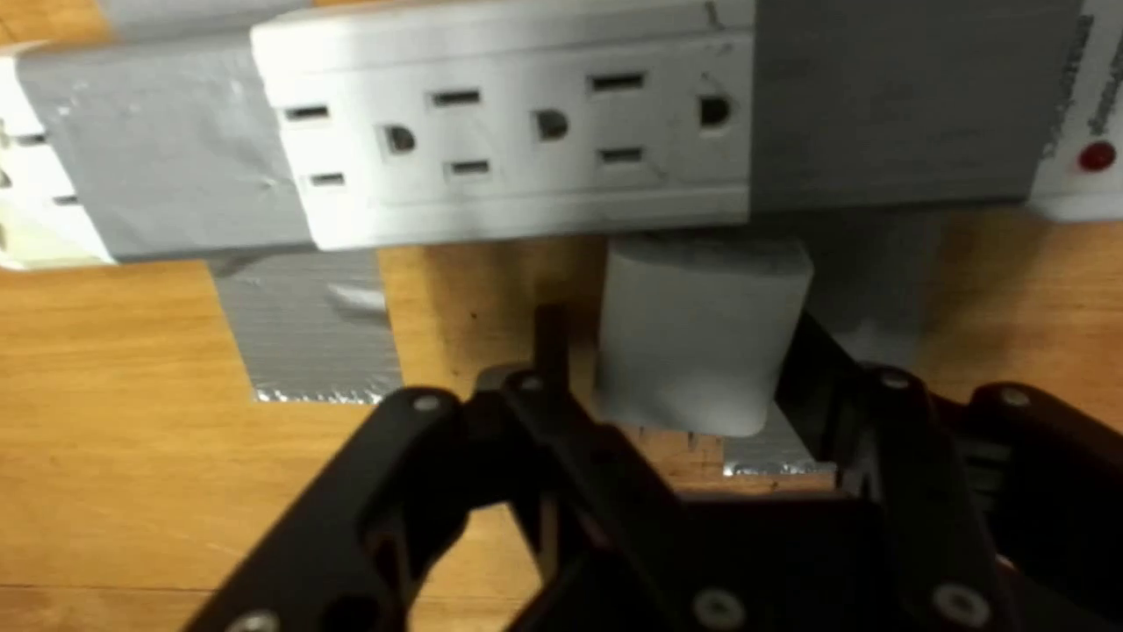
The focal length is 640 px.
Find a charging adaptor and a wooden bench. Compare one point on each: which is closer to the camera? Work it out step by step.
Charging adaptor: at (707, 342), depth: about 13.7 cm
Wooden bench: at (131, 491), depth: about 22.5 cm
Depths: 13.7 < 22.5
Answer: charging adaptor
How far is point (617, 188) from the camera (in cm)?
11.9
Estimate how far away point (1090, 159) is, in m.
0.108
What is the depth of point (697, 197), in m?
0.119
